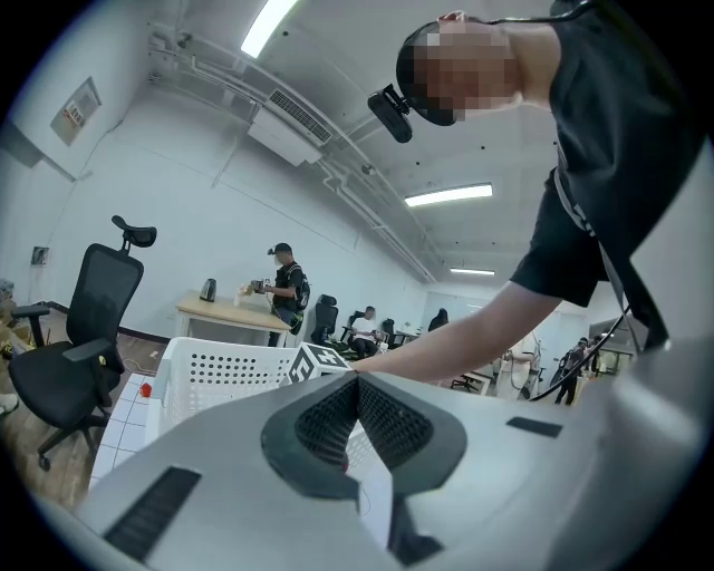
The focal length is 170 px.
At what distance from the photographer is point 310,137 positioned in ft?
5.376

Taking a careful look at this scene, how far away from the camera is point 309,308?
2.865 metres

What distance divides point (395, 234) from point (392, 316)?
2.405 meters

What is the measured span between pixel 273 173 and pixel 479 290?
6.168 metres

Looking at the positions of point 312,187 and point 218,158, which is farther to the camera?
point 312,187

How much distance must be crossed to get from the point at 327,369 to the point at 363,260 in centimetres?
353.6

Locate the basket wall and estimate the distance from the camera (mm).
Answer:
(212, 374), 234 mm

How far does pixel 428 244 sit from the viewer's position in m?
4.889

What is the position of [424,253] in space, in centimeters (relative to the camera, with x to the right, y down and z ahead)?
(222.3, -109.9, 524.5)

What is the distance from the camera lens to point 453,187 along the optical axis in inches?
71.20

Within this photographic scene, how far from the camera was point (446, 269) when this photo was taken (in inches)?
225.38

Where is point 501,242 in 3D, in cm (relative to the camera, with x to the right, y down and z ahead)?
(388.1, -120.1, 363.8)

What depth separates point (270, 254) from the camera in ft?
7.212

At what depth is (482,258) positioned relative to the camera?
186.69 inches

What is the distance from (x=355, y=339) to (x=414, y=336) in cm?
255.0

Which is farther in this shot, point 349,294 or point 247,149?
point 349,294

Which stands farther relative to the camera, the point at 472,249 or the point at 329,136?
the point at 472,249

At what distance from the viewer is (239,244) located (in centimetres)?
195.6
